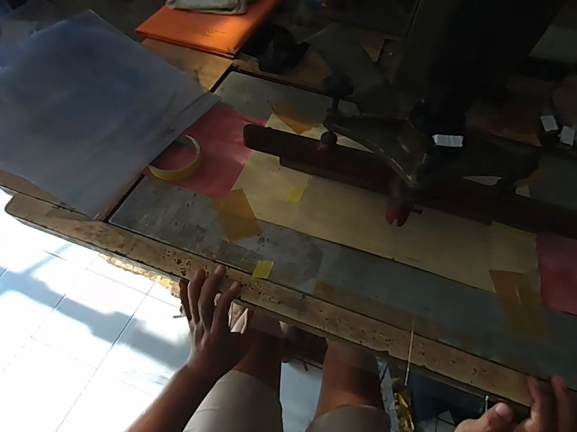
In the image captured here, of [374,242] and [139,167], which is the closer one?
[374,242]

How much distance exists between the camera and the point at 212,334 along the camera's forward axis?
15.52 inches

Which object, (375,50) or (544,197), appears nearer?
(544,197)

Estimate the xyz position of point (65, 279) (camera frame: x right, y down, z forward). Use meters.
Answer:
(-0.972, 0.276, 1.330)

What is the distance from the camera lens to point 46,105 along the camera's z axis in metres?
0.448

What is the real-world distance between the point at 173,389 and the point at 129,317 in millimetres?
969

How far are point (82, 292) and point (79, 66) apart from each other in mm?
1135

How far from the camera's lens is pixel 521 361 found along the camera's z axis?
0.351 metres

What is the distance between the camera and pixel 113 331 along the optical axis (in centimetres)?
120.0

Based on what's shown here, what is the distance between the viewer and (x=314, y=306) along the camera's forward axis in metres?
0.381

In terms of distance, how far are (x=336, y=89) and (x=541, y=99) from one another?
40.8 cm

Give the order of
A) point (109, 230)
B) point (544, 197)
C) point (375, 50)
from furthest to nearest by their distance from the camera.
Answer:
point (375, 50) → point (544, 197) → point (109, 230)

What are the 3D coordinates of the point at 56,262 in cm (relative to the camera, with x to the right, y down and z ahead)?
(-103.6, 21.0, 136.7)

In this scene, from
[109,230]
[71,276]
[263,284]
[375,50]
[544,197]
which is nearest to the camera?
[263,284]

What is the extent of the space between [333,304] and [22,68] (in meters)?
0.566

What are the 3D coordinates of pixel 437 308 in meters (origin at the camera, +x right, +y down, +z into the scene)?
(0.189, 0.118, 0.383)

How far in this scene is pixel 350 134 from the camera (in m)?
0.391

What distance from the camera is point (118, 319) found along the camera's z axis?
4.015ft

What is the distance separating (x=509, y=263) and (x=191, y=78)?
0.633 metres

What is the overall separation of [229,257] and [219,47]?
51.5 cm

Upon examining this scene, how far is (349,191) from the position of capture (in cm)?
47.0

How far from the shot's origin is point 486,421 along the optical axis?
1.137 feet

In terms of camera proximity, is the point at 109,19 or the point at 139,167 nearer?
the point at 139,167
